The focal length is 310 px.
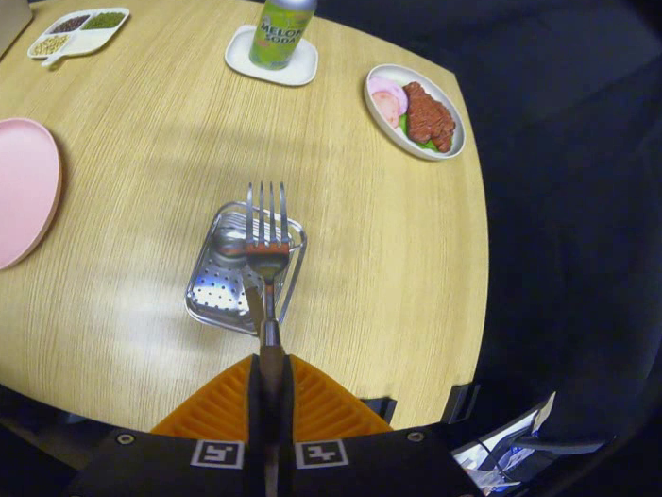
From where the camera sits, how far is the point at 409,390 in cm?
36.1

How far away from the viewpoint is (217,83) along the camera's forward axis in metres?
0.33

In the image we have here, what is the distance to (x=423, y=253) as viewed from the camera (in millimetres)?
399

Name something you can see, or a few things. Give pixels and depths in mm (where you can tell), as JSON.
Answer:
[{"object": "divided snack tray", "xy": [78, 33], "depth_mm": 239}, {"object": "green soda bottle", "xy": [284, 23], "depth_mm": 264}, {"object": "perforated metal cutlery holder", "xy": [218, 295], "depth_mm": 286}, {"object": "metal fork", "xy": [266, 229]}, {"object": "spoon", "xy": [230, 244], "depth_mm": 289}]

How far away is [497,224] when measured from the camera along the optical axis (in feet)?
1.62

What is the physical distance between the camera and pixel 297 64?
38.0cm

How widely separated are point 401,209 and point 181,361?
33.2 cm

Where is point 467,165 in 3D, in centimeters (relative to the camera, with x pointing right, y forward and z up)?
(23.9, 47.6, 15.4)

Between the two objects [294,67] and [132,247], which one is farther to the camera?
[294,67]

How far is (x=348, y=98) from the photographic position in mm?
406

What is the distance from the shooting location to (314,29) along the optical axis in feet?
1.39

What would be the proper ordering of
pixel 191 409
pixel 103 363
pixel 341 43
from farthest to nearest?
pixel 341 43 → pixel 103 363 → pixel 191 409

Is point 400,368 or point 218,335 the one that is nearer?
point 218,335

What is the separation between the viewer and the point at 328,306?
33.5 centimetres

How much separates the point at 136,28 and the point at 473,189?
63.7 centimetres

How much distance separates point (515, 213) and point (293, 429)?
56.3cm

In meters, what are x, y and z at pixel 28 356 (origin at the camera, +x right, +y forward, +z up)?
(-0.319, 0.194, -0.149)

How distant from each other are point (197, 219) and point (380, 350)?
26.9cm
